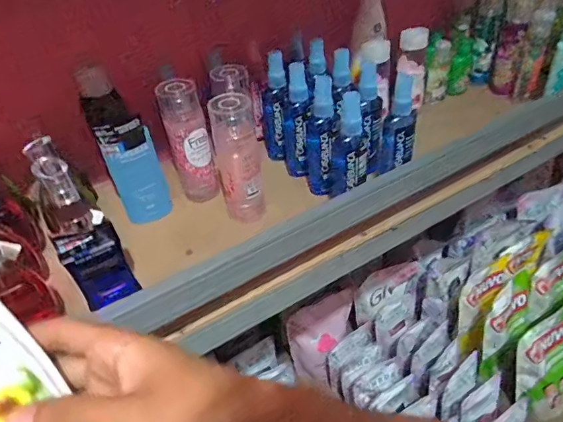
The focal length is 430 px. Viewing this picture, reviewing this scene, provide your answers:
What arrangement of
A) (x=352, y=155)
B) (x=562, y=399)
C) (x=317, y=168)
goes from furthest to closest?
(x=562, y=399) → (x=317, y=168) → (x=352, y=155)

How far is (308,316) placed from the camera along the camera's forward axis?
0.75 m

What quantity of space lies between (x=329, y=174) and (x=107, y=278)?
0.27m

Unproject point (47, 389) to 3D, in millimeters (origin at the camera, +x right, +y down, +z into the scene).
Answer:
(-126, 96, 244)

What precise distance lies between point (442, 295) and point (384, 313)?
0.421 feet

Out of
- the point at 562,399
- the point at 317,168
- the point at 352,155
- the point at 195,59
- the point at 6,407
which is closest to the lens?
the point at 6,407

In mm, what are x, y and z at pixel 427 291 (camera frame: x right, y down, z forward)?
(281, 155, 820)

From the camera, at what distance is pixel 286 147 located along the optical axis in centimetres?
58.6

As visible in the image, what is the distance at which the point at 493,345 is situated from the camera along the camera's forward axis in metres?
0.72

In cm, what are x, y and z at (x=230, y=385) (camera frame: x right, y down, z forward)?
(-2.9, 10.1, 25.4)

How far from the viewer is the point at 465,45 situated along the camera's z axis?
2.492 feet

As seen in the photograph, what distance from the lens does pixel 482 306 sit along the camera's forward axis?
744 mm

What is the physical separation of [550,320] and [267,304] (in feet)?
1.50

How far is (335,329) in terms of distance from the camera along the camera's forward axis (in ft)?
2.53

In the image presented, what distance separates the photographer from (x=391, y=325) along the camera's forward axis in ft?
2.59

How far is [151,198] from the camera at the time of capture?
0.53 metres

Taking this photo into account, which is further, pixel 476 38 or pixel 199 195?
pixel 476 38

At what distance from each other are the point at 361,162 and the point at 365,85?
9.8 cm

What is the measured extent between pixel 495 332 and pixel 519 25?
50.3 centimetres

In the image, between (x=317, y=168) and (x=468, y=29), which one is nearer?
(x=317, y=168)

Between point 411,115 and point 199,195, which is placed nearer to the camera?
point 411,115

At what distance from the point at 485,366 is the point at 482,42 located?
1.863ft

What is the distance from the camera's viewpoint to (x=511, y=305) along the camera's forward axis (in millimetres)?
715
